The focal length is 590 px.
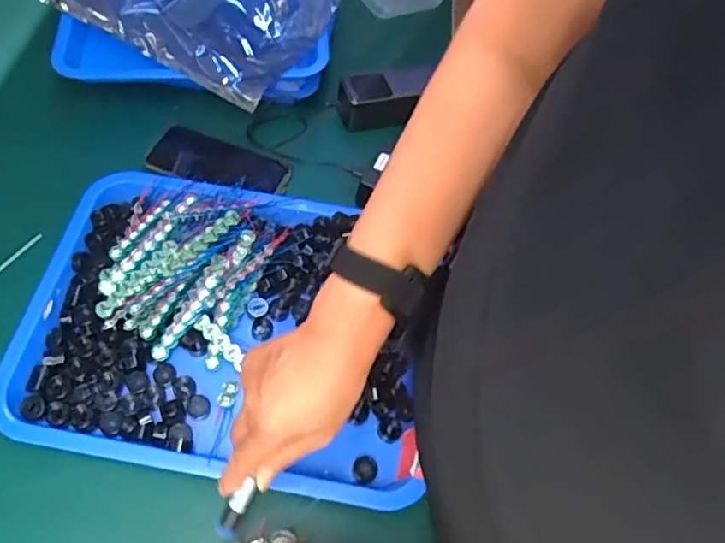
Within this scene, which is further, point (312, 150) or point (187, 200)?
point (312, 150)

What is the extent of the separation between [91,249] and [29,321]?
0.095 m

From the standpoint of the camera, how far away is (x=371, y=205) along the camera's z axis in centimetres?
40.0

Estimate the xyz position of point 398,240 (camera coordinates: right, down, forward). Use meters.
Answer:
(0.022, -0.020, 0.391)

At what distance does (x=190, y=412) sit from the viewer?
0.520m

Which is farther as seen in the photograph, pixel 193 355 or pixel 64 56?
pixel 64 56

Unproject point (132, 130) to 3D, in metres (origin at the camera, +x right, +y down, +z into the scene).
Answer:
(-0.313, -0.192, 0.766)

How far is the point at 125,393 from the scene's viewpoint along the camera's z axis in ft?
1.704

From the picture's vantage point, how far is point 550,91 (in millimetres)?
297

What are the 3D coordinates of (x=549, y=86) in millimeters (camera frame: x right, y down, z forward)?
(90, -90, 297)

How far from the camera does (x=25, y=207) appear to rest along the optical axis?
2.360 feet

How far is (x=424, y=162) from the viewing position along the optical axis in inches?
15.08

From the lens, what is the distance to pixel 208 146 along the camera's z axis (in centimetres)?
70.8

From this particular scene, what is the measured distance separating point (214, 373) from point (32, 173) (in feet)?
1.307

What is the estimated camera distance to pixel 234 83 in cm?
65.8

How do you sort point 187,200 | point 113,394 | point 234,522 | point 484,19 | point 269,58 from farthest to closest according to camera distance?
point 269,58 → point 187,200 → point 113,394 → point 234,522 → point 484,19

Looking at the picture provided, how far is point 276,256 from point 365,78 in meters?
0.283

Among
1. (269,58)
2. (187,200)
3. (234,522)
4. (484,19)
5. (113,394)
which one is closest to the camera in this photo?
(484,19)

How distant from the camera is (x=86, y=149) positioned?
0.742m

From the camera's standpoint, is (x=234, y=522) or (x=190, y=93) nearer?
(x=234, y=522)

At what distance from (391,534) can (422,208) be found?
11.22 inches

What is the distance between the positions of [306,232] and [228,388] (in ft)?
0.631

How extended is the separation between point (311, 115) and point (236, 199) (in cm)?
20.4
